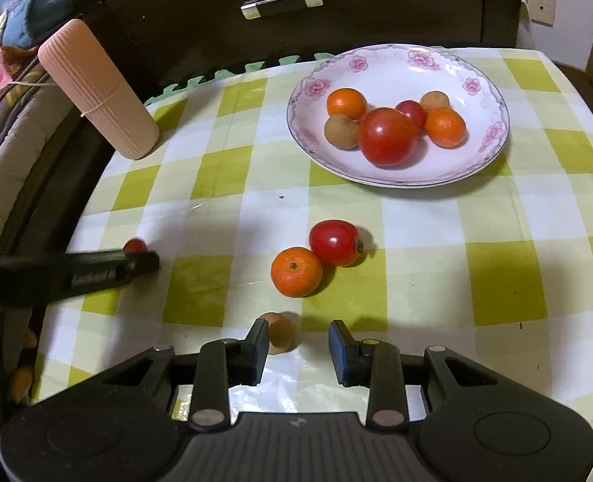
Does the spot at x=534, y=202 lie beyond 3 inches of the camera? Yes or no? yes
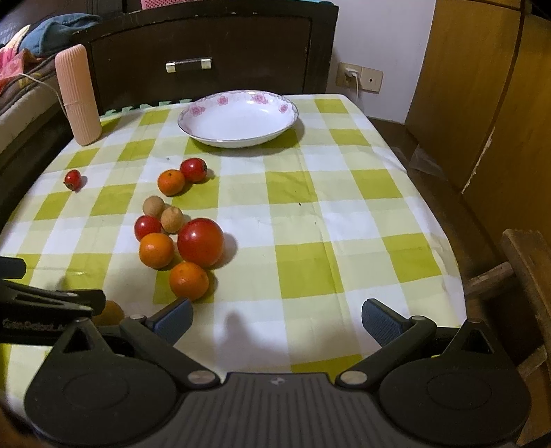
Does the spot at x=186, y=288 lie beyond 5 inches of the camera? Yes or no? yes
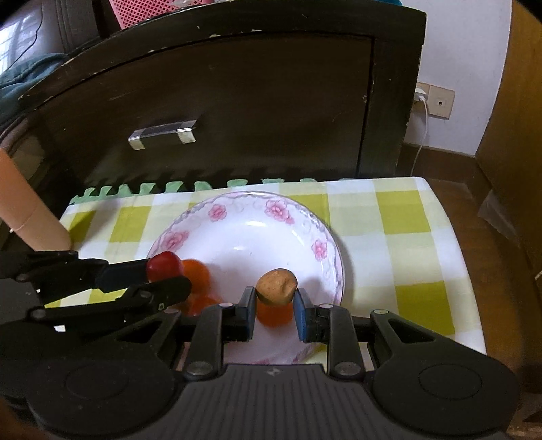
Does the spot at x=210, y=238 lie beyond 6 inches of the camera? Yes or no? yes
